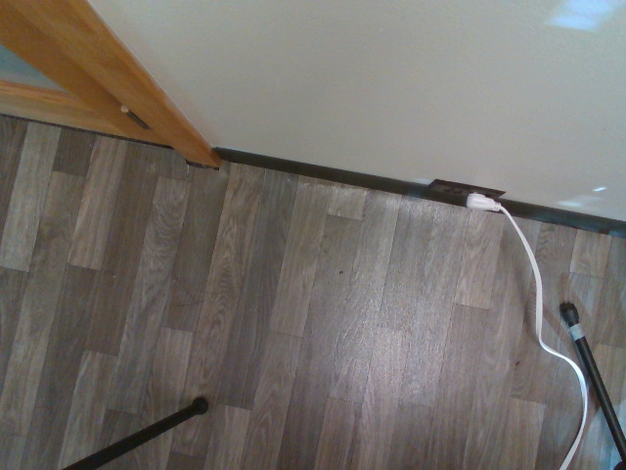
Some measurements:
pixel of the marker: no marker in this image
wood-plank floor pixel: column 294, row 323
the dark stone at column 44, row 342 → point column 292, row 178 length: not in view
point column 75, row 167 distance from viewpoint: 132 cm
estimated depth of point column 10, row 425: 130 cm
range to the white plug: 122 cm
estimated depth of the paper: paper not visible
